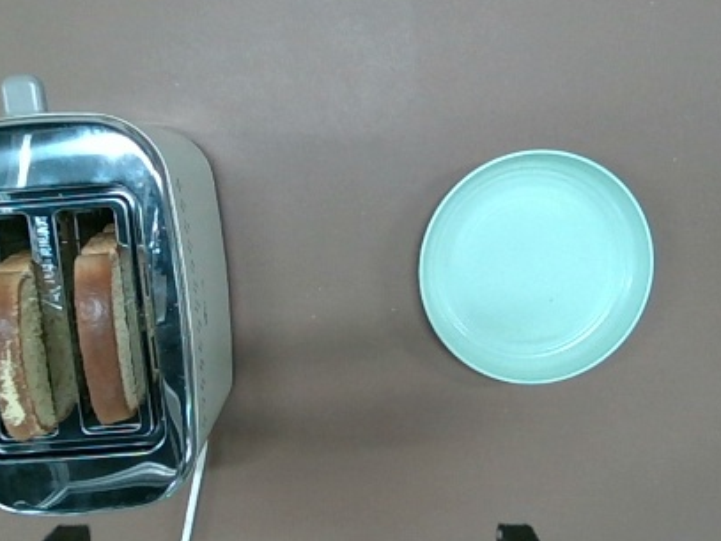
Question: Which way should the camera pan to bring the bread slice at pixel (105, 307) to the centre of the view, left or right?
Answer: left

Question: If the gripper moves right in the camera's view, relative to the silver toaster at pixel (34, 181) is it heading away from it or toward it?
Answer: away from it

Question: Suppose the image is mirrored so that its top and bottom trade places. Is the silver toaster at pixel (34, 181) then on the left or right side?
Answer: left

